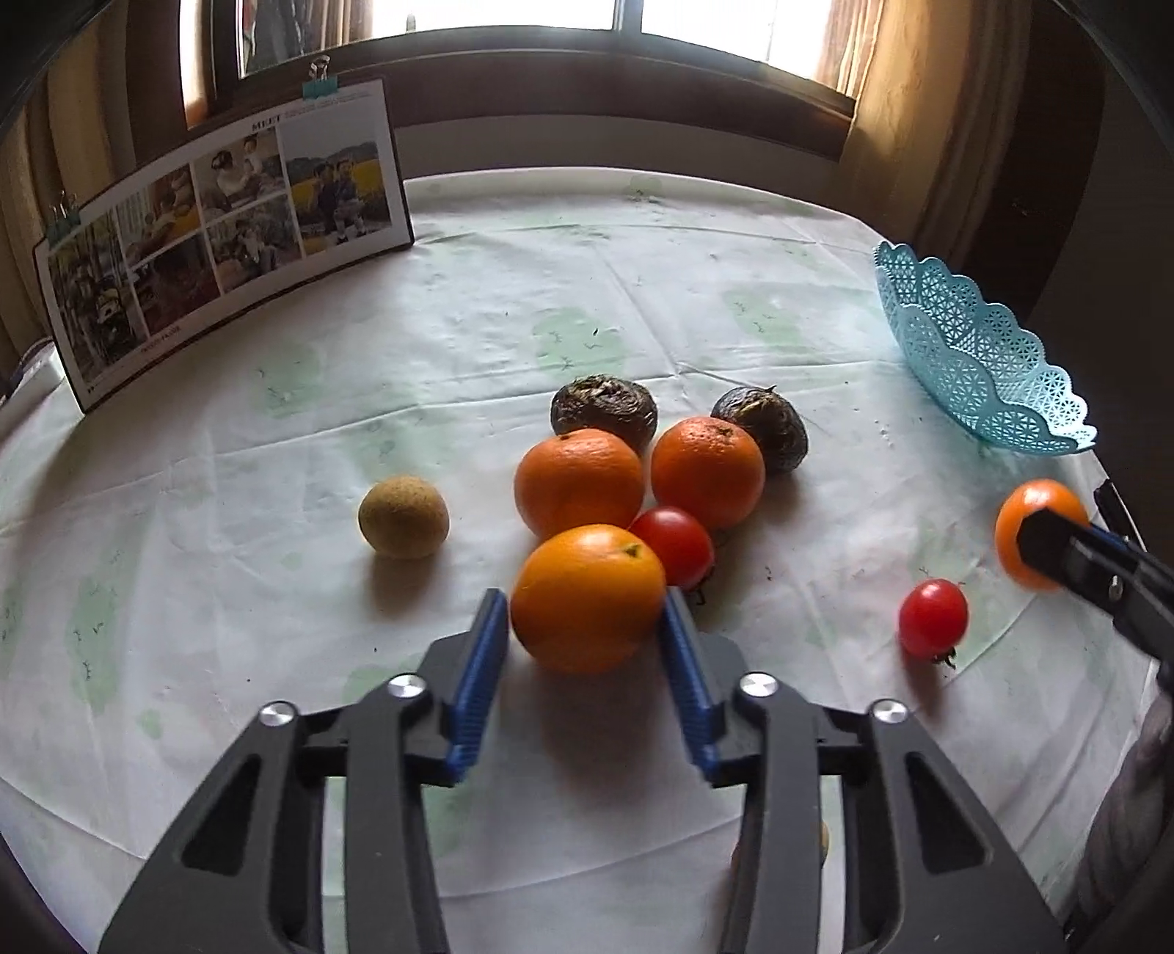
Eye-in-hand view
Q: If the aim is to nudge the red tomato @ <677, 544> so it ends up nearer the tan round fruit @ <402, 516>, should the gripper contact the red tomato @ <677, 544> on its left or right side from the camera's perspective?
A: right
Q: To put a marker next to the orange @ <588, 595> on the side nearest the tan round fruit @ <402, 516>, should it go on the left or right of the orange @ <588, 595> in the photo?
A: left
